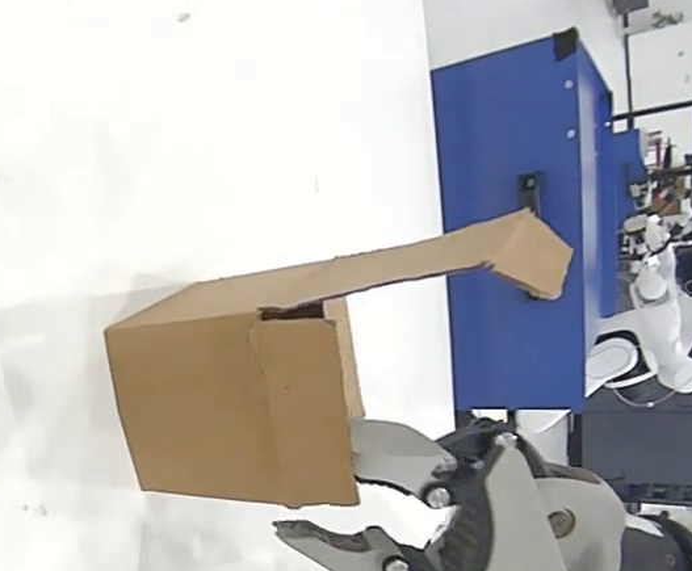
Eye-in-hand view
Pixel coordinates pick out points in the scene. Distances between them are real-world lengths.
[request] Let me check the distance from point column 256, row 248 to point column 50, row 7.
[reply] Close to 7.0 in.
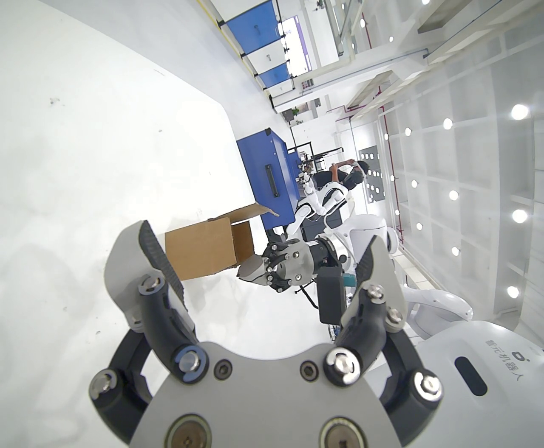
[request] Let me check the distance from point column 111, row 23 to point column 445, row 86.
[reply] Close to 261.8 in.
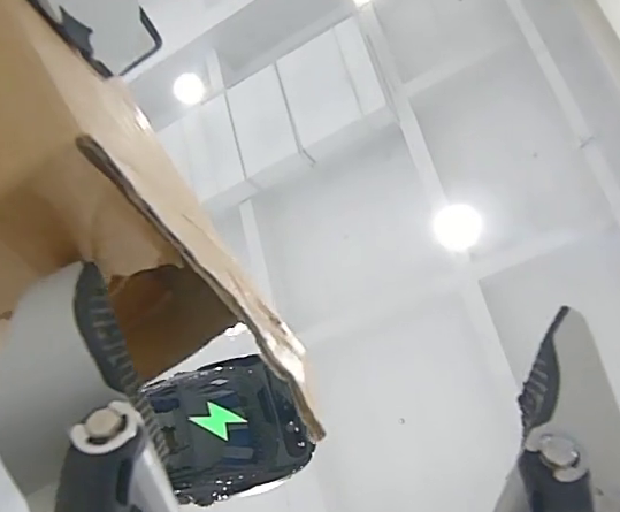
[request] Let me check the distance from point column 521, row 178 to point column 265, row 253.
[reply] Close to 109.2 in.
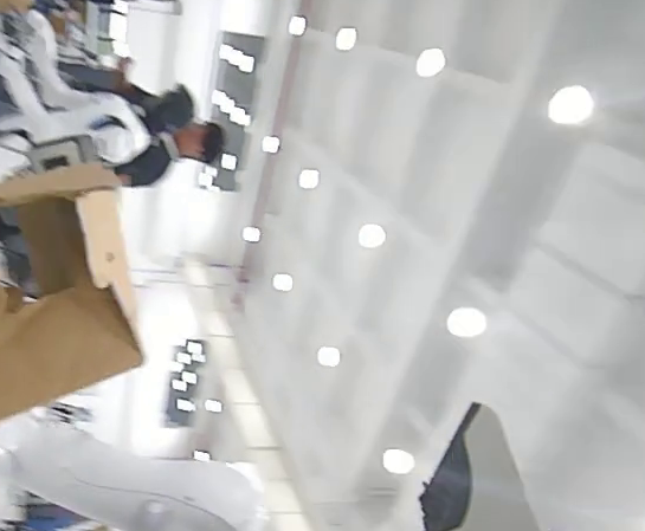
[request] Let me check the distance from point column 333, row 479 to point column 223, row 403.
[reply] Close to 69.4 in.
